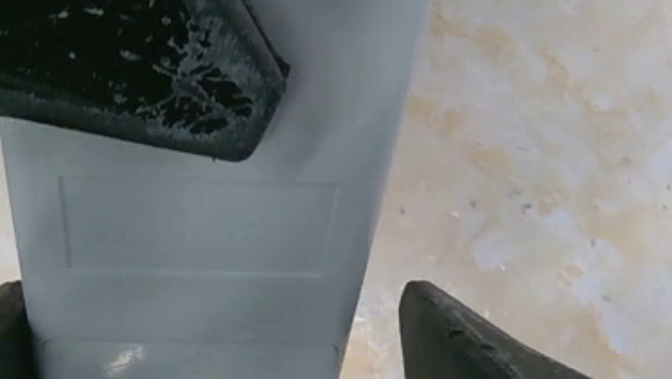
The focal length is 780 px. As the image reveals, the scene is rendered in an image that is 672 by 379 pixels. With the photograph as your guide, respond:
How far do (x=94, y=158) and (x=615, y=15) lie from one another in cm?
23.7

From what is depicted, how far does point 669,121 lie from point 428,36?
92 millimetres

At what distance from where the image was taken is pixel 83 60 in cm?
7.7

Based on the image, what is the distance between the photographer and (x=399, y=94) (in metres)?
0.098

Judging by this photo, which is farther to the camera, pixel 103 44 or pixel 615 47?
pixel 615 47

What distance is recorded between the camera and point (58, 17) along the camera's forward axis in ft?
0.240

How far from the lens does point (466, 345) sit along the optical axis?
0.111 m

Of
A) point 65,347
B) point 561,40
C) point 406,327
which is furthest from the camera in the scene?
point 561,40

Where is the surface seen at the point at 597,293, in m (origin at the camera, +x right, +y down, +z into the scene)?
(0.096, 0.039, 0.304)

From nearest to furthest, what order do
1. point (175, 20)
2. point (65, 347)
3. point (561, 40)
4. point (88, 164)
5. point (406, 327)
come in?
point (175, 20), point (88, 164), point (65, 347), point (406, 327), point (561, 40)

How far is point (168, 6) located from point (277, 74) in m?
0.015

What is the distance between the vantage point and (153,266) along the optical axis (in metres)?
0.110

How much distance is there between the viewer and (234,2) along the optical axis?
0.078m

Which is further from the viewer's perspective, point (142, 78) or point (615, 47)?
point (615, 47)

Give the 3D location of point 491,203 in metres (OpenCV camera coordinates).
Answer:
(0.056, 0.005, 0.296)

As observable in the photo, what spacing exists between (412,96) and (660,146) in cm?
9.1

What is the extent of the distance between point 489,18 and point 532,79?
0.089ft

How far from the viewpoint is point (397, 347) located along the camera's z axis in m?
0.304

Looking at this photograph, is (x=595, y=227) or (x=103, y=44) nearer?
(x=103, y=44)

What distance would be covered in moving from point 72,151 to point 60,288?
2.6 cm

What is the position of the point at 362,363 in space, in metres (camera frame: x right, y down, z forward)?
(0.009, 0.067, 0.304)

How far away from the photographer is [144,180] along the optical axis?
10.0 cm

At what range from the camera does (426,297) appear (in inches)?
5.25
